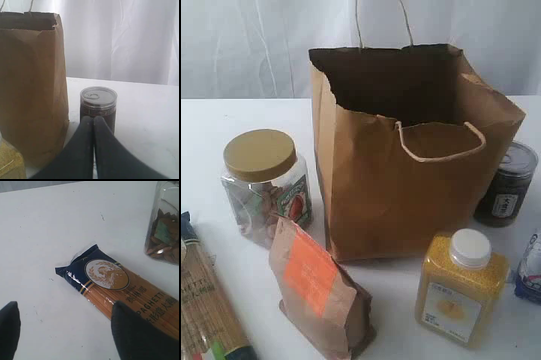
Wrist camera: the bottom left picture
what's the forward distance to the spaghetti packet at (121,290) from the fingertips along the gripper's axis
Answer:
5.0 inches
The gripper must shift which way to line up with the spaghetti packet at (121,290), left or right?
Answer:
right
